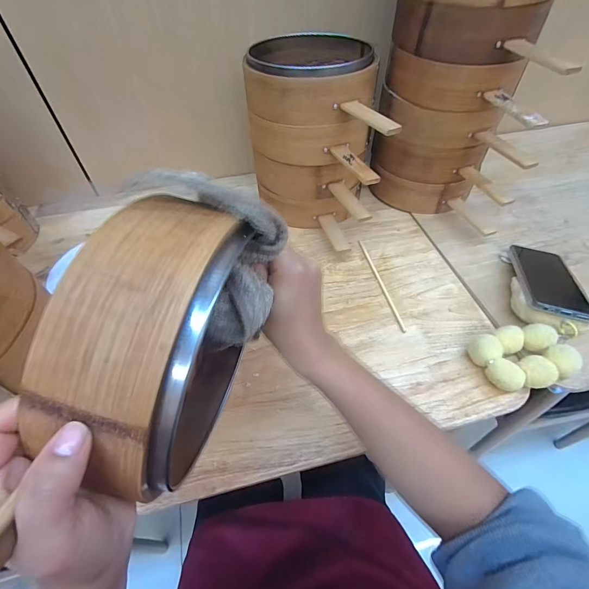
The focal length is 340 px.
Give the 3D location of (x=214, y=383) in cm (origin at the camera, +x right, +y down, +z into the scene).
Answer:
(-7.7, 8.6, 32.6)

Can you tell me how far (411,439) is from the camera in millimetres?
280

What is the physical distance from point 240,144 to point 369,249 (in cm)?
33.7

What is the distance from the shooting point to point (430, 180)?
1.903 ft

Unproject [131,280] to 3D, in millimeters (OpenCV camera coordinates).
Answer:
(-78, -7, 162)

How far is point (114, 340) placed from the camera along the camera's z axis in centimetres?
15.4

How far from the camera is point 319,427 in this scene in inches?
15.55

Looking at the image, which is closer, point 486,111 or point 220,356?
point 220,356

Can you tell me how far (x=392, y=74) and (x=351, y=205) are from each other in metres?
0.215

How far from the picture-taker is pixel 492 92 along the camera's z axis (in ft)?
1.532

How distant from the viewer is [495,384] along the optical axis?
412 millimetres

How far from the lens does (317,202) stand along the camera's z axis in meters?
0.575

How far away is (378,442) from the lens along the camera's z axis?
28.3cm

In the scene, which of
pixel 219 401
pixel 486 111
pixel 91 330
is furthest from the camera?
pixel 486 111

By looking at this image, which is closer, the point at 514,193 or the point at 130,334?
the point at 130,334

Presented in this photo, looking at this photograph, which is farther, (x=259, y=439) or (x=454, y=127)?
(x=454, y=127)

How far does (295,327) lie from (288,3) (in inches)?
21.93

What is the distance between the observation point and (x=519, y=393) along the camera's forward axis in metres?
0.415

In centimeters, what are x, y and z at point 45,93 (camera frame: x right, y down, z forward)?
(-41.5, -33.5, 56.1)

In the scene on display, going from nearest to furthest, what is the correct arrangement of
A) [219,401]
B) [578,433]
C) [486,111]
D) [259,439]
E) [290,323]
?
[290,323], [219,401], [259,439], [486,111], [578,433]

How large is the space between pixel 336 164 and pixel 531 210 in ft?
1.295

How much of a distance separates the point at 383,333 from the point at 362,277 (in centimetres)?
10.5

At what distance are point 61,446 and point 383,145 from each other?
2.068 ft
